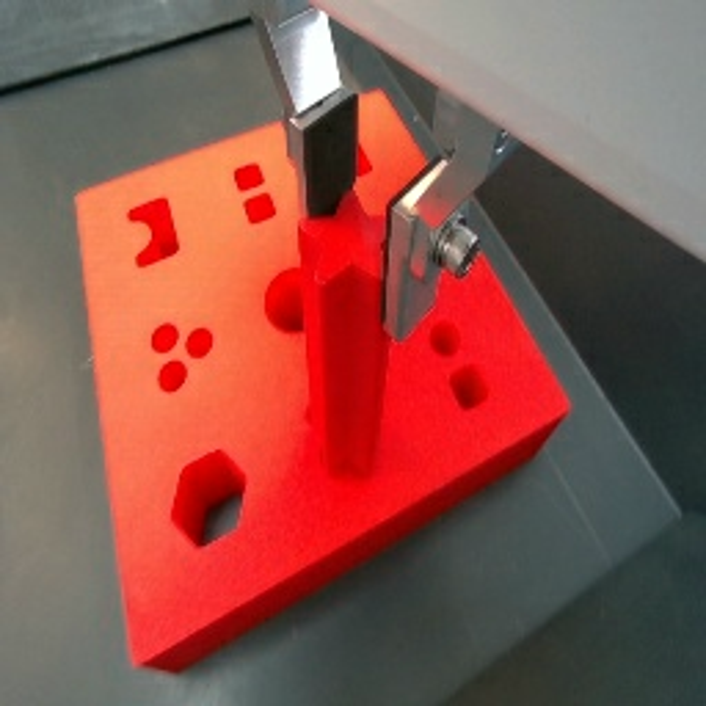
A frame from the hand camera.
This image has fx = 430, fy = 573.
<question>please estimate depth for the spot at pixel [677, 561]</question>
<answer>228 millimeters.</answer>
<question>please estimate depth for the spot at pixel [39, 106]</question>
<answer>400 millimeters.</answer>
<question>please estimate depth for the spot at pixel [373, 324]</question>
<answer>150 millimeters.</answer>
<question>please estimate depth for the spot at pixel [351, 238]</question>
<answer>144 millimeters.</answer>
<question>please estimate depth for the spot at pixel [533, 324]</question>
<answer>310 millimeters.</answer>
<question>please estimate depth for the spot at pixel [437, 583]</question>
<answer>238 millimeters.</answer>
